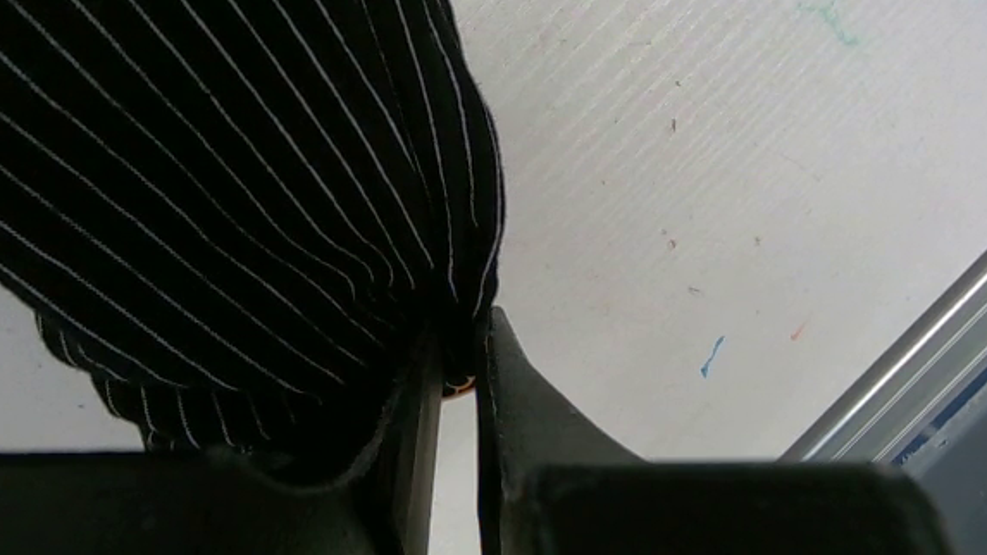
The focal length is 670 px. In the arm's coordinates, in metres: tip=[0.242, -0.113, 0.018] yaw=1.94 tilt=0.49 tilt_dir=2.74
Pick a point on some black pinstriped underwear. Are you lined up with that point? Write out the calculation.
Black pinstriped underwear: pixel (195, 97)
Going straight down, the gripper lands at: (459, 316)
Error right in the image ≈ -0.045 m
Error up in the image ≈ 0.054 m
Image right, in the arm's axes = (cos(yaw), sin(yaw)) = (cos(1.94), sin(1.94)) = (-0.361, 0.933)
Image up, in the arm's axes = (-sin(yaw), cos(yaw)) = (-0.933, -0.361)
Move = error right * image right + error up * image up = -0.045 * (-0.361, 0.933) + 0.054 * (-0.933, -0.361) = (-0.034, -0.061) m
Goal = tip + move = (0.242, -0.113) + (-0.034, -0.061) = (0.208, -0.174) m
Length of the move = sqrt((-0.034)^2 + (-0.061)^2) = 0.070 m
Lined up (within 0.02 m)? 0.070 >= 0.02, so no
